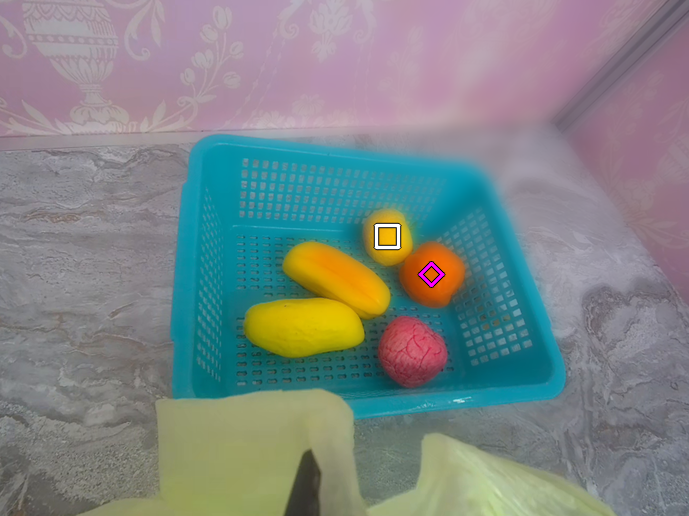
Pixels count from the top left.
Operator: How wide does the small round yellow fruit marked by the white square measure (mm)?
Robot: ~56 mm.
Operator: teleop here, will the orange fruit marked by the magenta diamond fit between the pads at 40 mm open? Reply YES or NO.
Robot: NO.
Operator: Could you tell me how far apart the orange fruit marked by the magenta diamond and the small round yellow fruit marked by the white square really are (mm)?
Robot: ~63 mm.
